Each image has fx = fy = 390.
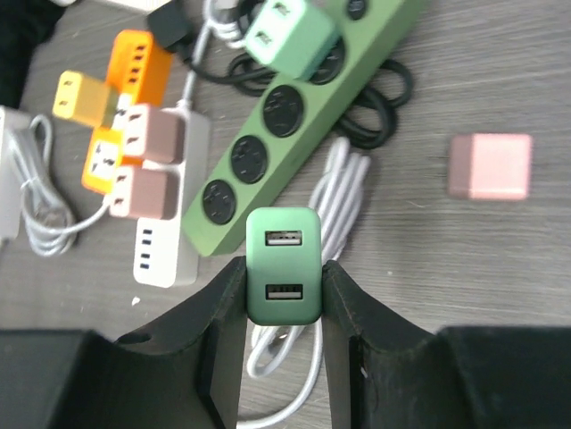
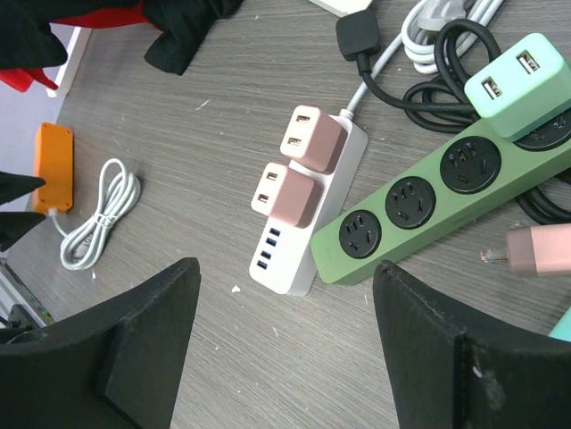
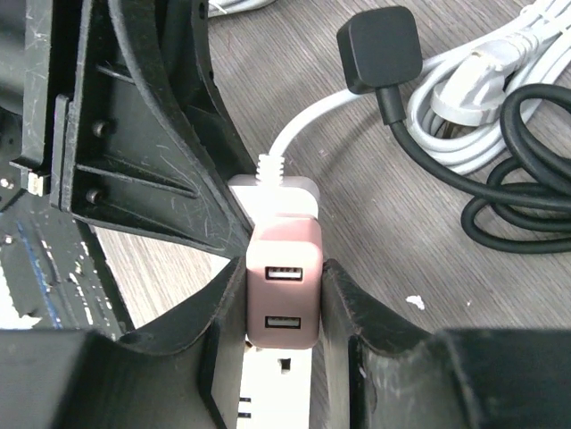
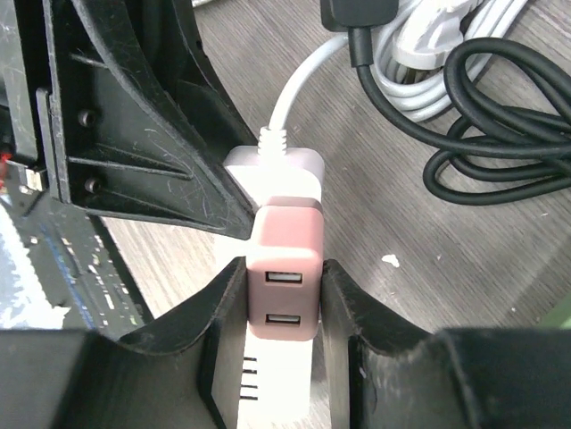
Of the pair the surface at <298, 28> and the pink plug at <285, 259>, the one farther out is the surface at <298, 28>.
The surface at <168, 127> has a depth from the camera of 0.15 metres.
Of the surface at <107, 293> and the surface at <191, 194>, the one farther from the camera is the surface at <107, 293>.
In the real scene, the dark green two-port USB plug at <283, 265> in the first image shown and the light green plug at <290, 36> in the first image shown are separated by 0.14 metres, point to point.
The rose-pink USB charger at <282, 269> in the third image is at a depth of 0.13 metres.
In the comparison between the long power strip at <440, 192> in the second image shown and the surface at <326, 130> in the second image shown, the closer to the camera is the long power strip at <440, 192> in the second image shown.
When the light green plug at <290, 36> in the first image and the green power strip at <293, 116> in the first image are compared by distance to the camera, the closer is the light green plug.
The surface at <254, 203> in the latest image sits 0.17 metres from the camera.
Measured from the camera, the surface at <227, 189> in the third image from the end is 0.43 metres away.
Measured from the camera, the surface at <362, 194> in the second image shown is 0.33 metres away.
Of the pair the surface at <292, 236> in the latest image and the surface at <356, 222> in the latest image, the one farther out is the surface at <356, 222> in the latest image.
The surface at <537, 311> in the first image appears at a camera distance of 0.24 metres.
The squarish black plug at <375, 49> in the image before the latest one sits 0.18 metres from the camera.
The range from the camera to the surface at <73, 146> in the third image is 0.15 metres.
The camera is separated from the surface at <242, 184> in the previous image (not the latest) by 0.17 metres.
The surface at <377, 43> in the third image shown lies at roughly 0.18 metres from the camera.
